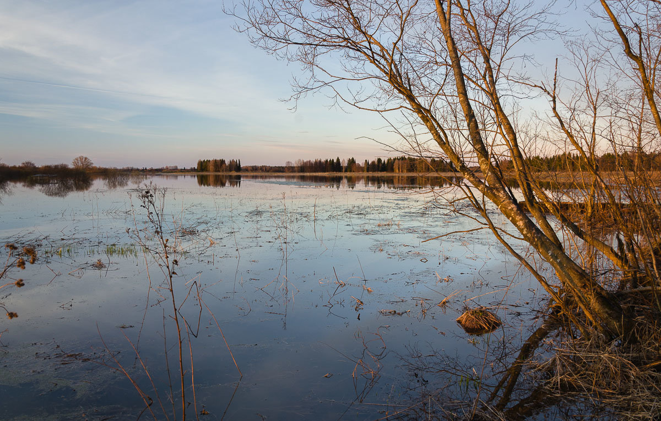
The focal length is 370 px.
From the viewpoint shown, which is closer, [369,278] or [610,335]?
[610,335]

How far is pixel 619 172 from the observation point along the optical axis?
12.3ft

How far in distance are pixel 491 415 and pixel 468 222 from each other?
34.1 ft

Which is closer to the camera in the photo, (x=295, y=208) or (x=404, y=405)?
(x=404, y=405)

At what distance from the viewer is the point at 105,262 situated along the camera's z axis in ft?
24.3

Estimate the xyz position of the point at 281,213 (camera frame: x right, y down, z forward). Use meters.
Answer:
(-1.90, 0.12, 14.40)

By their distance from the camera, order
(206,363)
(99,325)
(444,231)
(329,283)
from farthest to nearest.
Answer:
(444,231)
(329,283)
(99,325)
(206,363)

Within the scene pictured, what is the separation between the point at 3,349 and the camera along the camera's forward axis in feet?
12.9

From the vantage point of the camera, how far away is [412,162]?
410cm

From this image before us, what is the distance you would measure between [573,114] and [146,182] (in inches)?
1301

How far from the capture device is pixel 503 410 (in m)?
3.02

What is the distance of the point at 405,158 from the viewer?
4.17m

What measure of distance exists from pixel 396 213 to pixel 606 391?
12.1m

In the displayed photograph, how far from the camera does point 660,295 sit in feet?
11.6

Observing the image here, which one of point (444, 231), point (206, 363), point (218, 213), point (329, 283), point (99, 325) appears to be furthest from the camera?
point (218, 213)

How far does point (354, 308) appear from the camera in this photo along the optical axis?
17.1ft

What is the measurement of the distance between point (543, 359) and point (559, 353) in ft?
0.85

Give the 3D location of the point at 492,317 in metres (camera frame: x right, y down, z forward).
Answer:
(2.07, 1.37, 4.71)

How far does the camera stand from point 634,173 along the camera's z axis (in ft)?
11.7

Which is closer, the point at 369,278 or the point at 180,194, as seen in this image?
the point at 369,278

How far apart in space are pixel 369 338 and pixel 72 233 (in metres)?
9.47

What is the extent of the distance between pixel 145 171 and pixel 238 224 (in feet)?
253

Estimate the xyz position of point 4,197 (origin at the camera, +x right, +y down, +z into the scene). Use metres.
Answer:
(-16.43, -0.65, 18.58)
